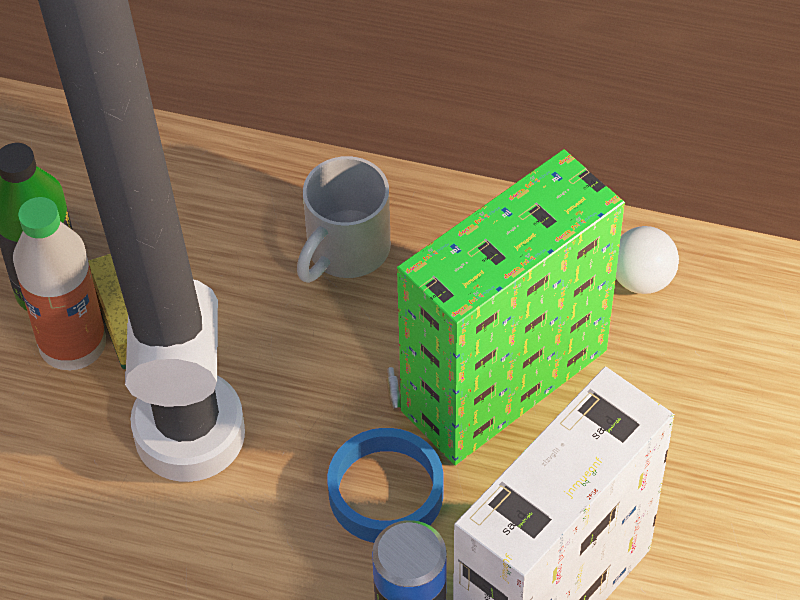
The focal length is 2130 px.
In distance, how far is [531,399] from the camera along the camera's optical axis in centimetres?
172.3

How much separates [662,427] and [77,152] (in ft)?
2.162

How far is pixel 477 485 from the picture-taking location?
1.696 metres

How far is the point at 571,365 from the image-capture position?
5.686 feet

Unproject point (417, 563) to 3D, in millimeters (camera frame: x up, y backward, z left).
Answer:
(-187, -1509, -12)

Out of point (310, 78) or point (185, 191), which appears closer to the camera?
point (185, 191)

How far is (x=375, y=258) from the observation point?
1802 mm

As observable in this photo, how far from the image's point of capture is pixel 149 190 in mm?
1418

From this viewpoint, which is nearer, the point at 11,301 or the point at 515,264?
the point at 515,264

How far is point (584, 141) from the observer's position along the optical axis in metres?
2.779

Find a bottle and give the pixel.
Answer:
(58, 288)

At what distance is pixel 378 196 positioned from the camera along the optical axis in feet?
5.931

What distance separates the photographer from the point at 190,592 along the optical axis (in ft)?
5.405

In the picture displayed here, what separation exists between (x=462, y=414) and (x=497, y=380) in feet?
0.125

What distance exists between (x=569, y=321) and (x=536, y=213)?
0.396ft

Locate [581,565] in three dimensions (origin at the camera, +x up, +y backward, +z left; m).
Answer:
(-0.190, -1.523, -0.130)

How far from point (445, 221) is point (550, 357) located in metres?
0.205
